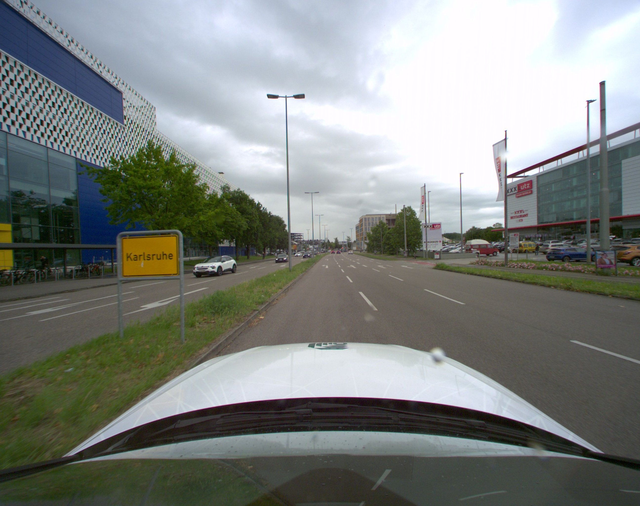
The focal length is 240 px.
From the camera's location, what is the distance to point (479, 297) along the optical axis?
8063 millimetres

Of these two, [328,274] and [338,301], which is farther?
[328,274]

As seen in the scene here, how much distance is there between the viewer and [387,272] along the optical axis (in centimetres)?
1751

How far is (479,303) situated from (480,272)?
9.77 metres

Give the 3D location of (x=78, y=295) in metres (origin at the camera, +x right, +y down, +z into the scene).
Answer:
(-11.29, 1.98, 10.98)

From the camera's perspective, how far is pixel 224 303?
529 cm

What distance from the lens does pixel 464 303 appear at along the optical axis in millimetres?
7206

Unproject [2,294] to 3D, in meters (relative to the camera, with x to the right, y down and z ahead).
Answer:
(-15.70, 2.07, 11.66)

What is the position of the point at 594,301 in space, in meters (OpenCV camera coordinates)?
(8.23, 1.49, 7.29)

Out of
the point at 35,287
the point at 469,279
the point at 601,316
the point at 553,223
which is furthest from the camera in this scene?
the point at 553,223

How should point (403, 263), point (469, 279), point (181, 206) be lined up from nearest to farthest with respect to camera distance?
1. point (469, 279)
2. point (181, 206)
3. point (403, 263)

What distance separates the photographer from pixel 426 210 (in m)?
35.9

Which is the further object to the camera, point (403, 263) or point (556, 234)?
point (556, 234)

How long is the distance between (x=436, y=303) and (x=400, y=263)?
26217 millimetres

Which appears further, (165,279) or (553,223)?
(553,223)

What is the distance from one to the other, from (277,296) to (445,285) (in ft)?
25.0

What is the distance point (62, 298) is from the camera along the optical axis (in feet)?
33.1

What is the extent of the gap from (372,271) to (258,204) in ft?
153

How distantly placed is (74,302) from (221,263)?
9496mm

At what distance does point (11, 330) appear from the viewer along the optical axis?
509 centimetres

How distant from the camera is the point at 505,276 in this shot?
43.4 feet

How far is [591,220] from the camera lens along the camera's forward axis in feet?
204

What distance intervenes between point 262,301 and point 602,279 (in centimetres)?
1502
